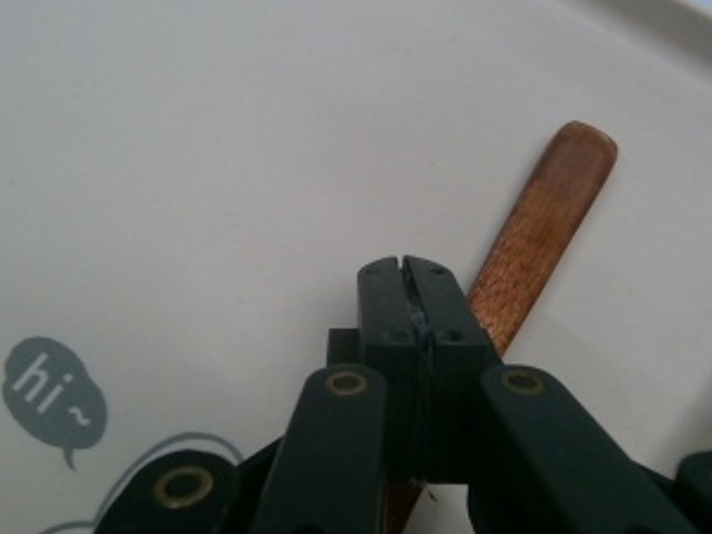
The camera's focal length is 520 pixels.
> i need the depth for point (583, 268)
(A) 7 cm
(B) 12 cm
B
> i need the depth for point (273, 376)
(A) 6 cm
(B) 3 cm
(C) 2 cm
(D) 12 cm
D
> i need the depth for point (384, 369)
(A) 4 cm
(B) 11 cm
(C) 5 cm
(D) 8 cm
D
> i need the depth for point (566, 235)
(A) 12 cm
(B) 27 cm
A
> i need the depth for point (353, 135)
(A) 27 cm
(B) 14 cm
B
